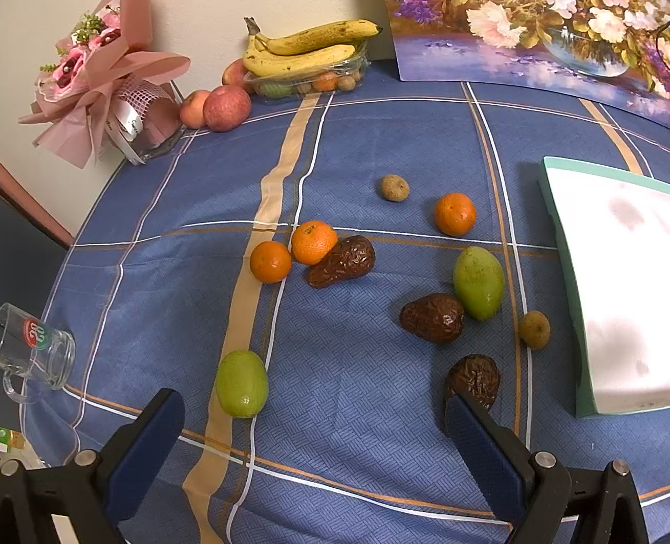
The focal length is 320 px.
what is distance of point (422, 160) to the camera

12.0 in.

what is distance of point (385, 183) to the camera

10.8 in.

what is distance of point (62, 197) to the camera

36.4 in.

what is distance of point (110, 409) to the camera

9.4 in.

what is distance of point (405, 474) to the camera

6.7 in.

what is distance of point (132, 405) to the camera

9.3 in.

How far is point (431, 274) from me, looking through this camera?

9.5 in.

